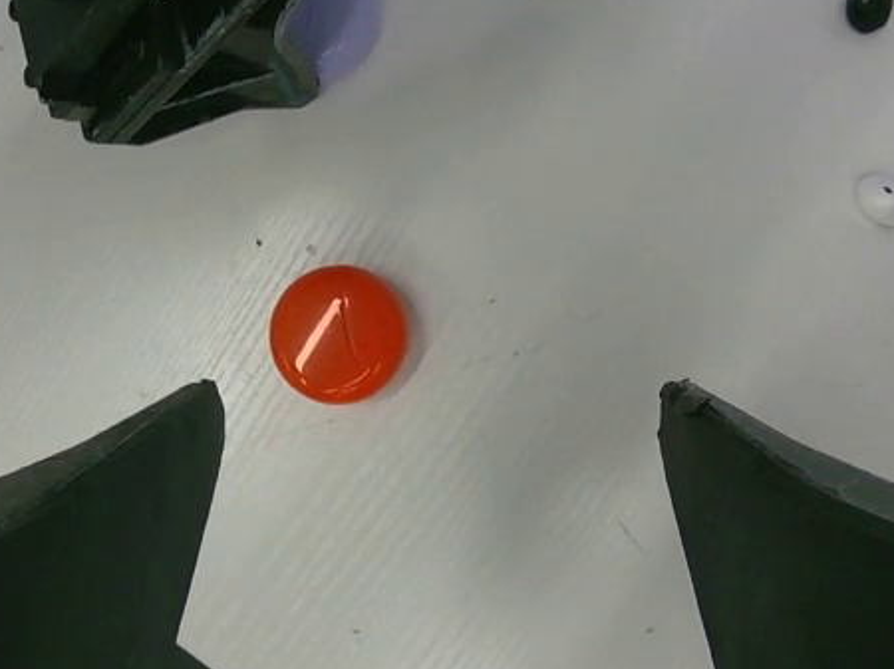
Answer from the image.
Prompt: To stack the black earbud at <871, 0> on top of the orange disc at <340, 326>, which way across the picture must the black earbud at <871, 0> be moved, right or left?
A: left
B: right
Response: A

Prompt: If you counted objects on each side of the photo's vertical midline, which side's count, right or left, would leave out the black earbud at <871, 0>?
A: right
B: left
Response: B

